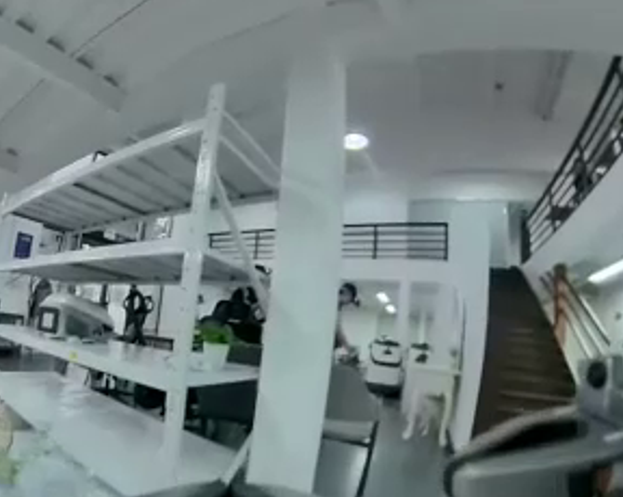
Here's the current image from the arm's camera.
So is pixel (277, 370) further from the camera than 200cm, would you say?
no
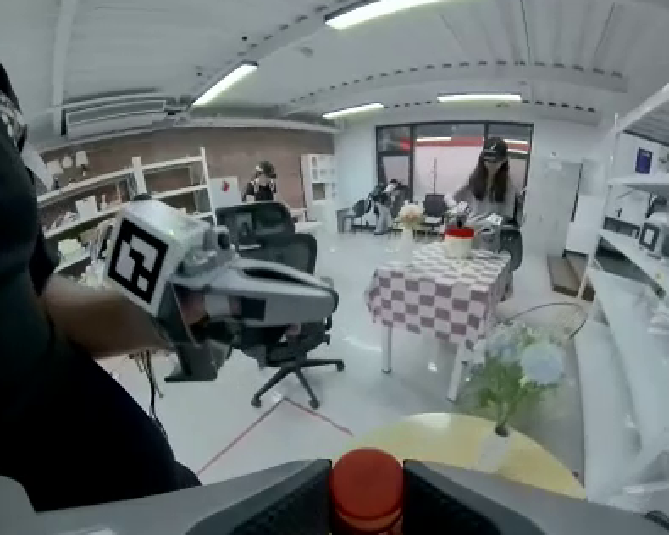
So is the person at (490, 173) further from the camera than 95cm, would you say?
yes
